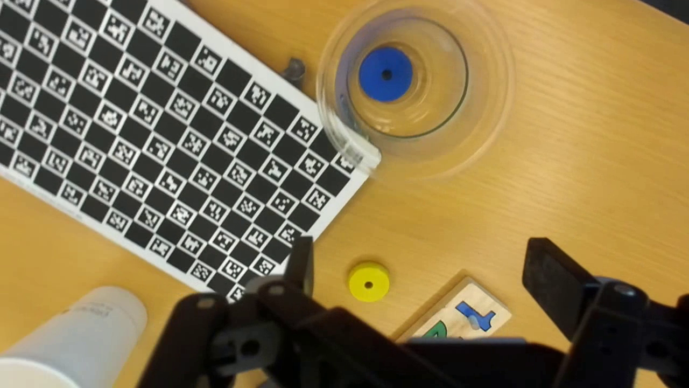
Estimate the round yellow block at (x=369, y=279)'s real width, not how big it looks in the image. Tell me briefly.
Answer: Close to 35 millimetres.
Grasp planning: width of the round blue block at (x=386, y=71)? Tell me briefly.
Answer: Maybe 38 millimetres.
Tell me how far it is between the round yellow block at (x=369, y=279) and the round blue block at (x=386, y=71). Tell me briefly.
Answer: Approximately 171 millimetres.
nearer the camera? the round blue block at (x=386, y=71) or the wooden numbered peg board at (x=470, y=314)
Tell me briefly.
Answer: Should be the round blue block.
